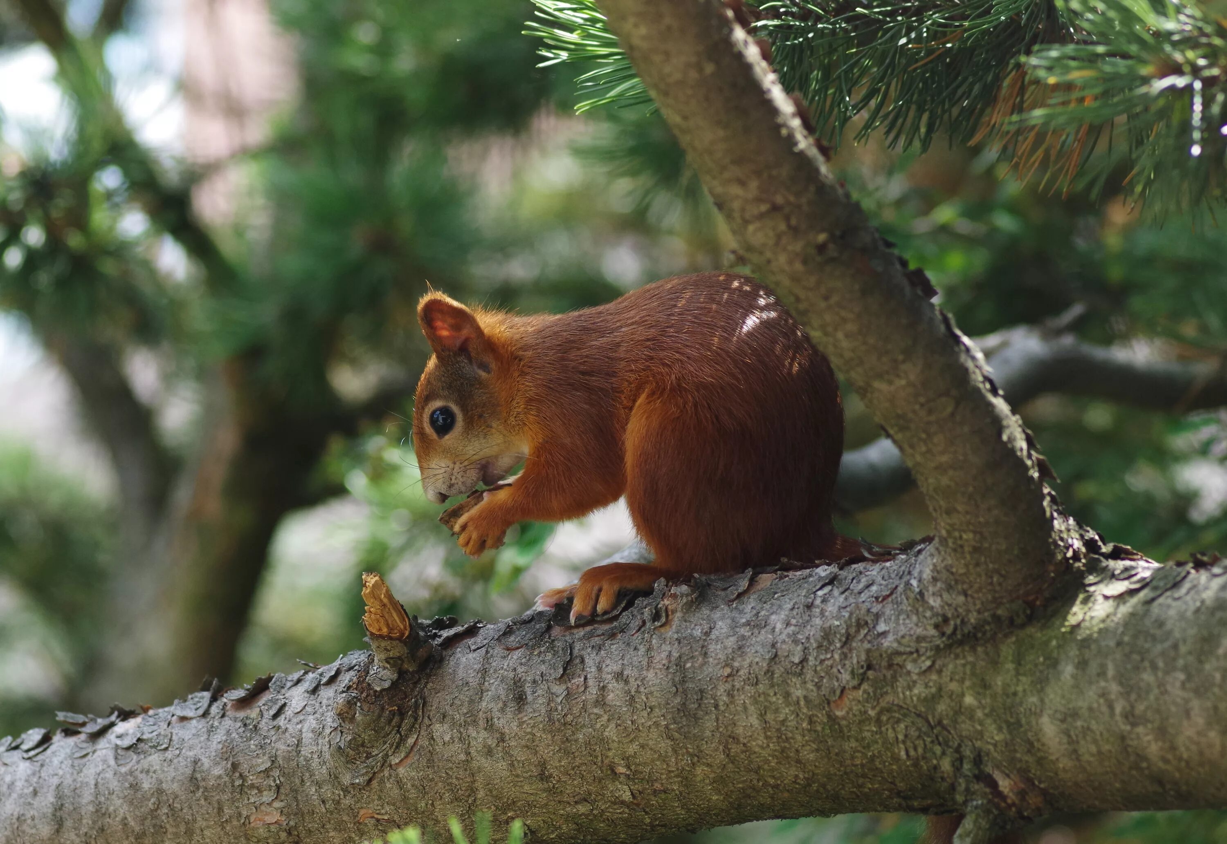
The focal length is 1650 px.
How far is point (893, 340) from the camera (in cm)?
44.3
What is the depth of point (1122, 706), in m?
0.461
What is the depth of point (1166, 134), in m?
0.455
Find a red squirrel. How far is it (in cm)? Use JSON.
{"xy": [638, 427], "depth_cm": 59.3}
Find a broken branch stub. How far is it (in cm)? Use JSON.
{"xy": [390, 632], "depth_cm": 56.6}
